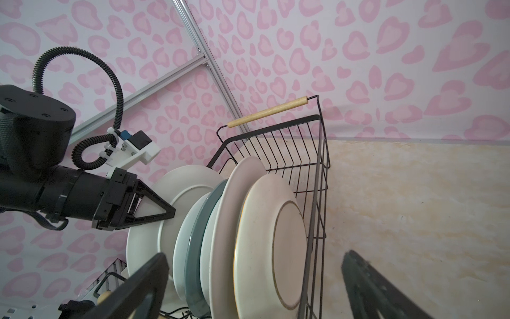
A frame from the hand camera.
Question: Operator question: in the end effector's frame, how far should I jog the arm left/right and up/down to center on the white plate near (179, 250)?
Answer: Move the gripper 10.8 cm to the left and 14.5 cm down.

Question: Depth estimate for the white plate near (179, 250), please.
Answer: I'd say 26.7 cm.

